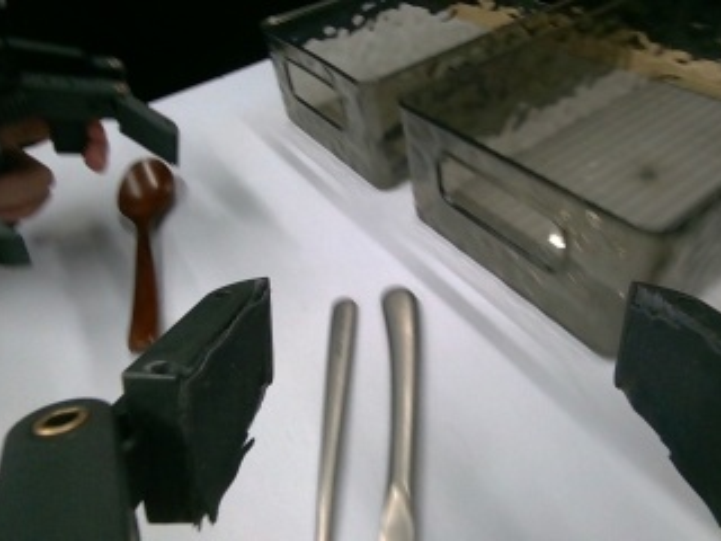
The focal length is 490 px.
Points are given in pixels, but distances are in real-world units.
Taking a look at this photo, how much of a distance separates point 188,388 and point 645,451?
7.00 inches

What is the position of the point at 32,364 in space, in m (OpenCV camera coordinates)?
(-0.180, 0.052, 0.282)

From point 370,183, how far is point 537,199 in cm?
16.1

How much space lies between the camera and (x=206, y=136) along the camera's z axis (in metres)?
0.437

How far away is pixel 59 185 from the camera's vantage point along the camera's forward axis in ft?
1.383

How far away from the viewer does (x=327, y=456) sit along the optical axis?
0.203m

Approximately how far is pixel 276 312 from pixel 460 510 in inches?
5.56

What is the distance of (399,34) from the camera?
0.440 metres

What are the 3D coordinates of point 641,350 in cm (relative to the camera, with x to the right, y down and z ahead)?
(5.3, 1.5, 8.8)

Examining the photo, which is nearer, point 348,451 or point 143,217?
point 348,451

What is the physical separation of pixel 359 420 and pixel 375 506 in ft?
0.121

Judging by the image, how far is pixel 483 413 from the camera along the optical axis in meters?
0.202

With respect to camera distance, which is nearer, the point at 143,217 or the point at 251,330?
the point at 251,330

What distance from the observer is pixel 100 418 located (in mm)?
63

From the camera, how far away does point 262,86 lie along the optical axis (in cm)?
49.0

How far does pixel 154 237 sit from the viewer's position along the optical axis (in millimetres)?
344

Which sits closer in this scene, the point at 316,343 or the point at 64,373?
the point at 316,343

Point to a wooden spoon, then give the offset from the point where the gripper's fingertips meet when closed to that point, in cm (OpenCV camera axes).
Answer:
(143,264), offset (-15.0, -1.0, 19.8)
